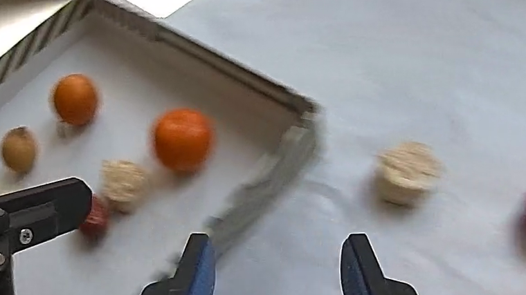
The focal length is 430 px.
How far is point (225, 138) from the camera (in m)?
0.234
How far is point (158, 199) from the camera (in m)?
0.218
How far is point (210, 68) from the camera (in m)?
0.241
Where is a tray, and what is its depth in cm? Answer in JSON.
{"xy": [73, 283], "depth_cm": 19.5}
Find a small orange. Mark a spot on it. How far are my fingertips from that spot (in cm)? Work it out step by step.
Where the fingertips would meet: pixel (273, 256), depth ≈ 12.9 cm
Small orange: pixel (180, 137), depth ≈ 20.7 cm
Ahead = object depth − fingertip depth = 20.7 − 12.9 = 7.8 cm
Right of the fingertips ≈ -4.5 cm
Down from the fingertips ≈ -3.7 cm
Straight-line distance = √(ahead² + right² + down²) = √(7.8² + (-4.5)² + (-3.7)²) = 9.7 cm
